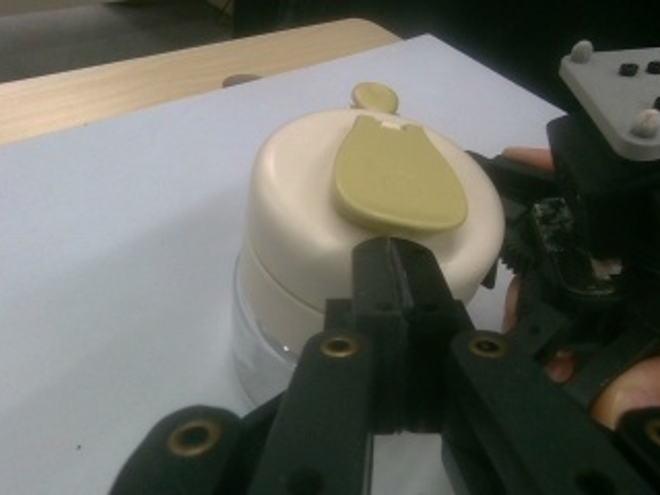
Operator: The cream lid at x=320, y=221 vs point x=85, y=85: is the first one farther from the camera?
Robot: No
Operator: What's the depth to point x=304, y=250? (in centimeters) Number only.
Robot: 11
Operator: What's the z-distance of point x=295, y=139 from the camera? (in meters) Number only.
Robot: 0.13
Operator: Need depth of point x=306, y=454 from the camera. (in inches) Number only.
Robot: 2
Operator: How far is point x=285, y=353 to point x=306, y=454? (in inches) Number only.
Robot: 3
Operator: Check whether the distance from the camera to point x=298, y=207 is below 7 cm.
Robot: No
